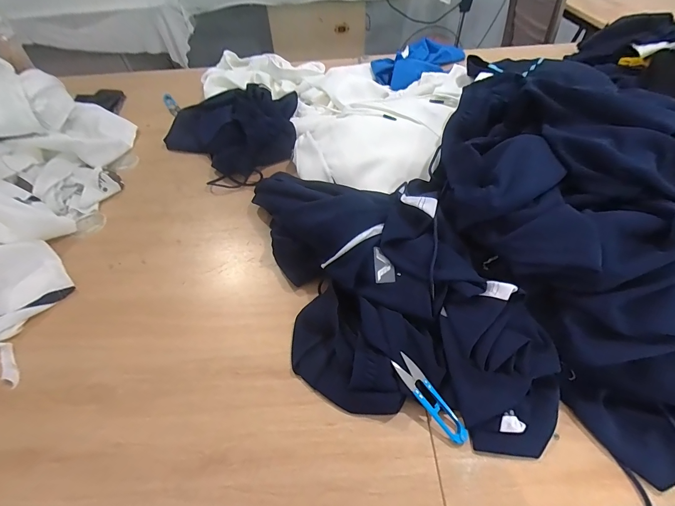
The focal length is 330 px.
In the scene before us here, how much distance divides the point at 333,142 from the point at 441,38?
1.924 meters

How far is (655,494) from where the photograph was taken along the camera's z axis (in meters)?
0.357

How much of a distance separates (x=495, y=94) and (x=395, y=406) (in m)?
0.486

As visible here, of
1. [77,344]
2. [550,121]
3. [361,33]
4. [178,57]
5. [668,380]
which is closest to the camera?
[668,380]

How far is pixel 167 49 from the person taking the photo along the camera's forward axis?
1510mm

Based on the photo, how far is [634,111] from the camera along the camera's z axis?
0.414m

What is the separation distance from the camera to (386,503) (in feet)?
1.194

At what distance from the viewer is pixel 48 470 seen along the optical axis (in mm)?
403

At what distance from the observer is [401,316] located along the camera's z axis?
45.2 centimetres

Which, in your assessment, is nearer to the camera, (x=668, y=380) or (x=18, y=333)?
(x=668, y=380)

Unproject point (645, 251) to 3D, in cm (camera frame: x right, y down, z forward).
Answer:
(34.5, -0.2, 36.8)

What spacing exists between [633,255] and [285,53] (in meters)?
1.944

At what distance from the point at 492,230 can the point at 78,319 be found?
2.157 ft

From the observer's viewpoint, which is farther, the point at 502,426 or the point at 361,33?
the point at 361,33

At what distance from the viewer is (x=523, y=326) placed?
1.329 ft

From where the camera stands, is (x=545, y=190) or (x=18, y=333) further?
(x=18, y=333)

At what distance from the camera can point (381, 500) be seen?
36.5 centimetres

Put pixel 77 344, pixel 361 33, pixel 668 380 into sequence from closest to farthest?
1. pixel 668 380
2. pixel 77 344
3. pixel 361 33

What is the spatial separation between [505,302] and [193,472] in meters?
0.427

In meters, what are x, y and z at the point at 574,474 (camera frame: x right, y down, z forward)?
(0.267, 0.250, 0.371)

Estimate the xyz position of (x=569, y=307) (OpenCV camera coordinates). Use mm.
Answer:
(277, 65, 392)

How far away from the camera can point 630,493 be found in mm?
357

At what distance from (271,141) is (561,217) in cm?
56.6
